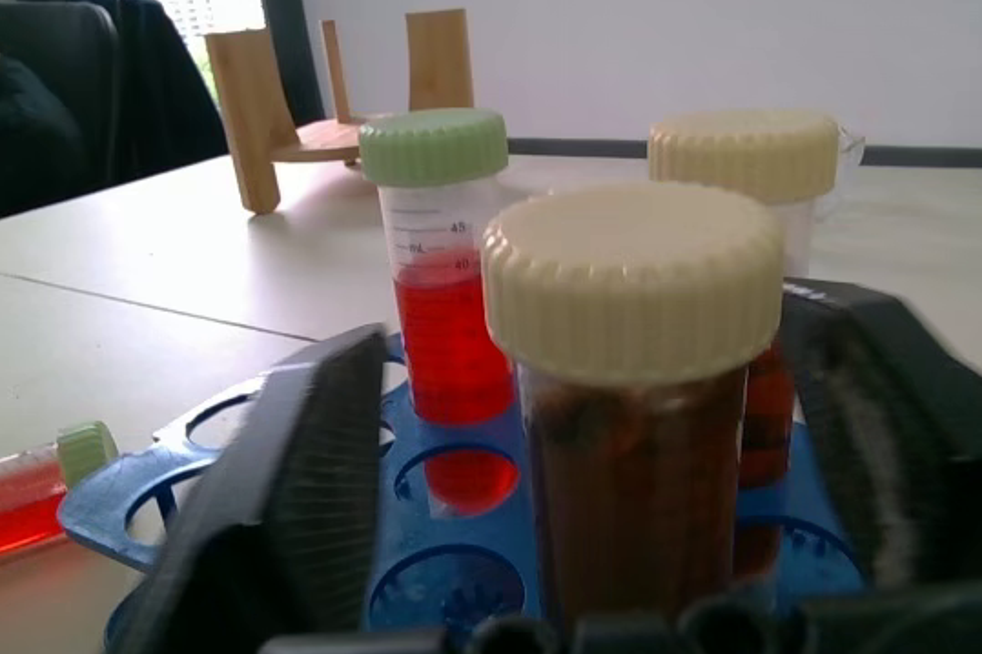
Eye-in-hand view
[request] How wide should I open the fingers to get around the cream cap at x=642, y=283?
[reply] Approximately 3.1 cm.
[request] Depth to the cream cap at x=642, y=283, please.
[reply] Approximately 7.1 cm.
